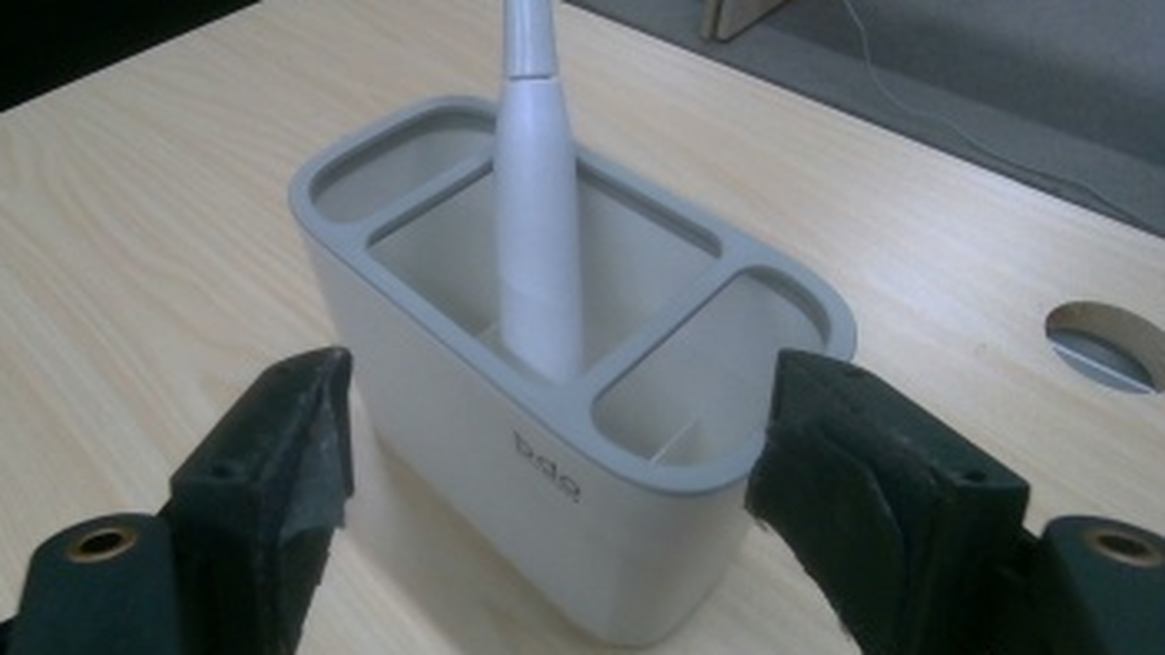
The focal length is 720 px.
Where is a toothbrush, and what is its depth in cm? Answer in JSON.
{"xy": [537, 229], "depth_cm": 19.7}
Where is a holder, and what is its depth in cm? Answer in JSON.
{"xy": [570, 448], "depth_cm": 14.7}
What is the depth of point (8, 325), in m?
0.324
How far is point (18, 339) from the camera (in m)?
0.319
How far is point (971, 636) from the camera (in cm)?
7.0
